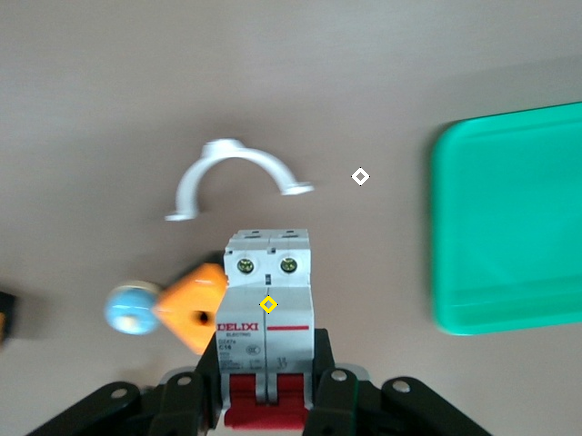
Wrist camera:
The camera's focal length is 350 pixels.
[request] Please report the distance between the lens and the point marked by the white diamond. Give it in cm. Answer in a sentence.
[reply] I'd say 38.4 centimetres.
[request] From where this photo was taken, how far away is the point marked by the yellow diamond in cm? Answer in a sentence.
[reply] It's 13.2 centimetres away.
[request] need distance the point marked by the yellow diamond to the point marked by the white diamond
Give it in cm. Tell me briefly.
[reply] 27.7 centimetres
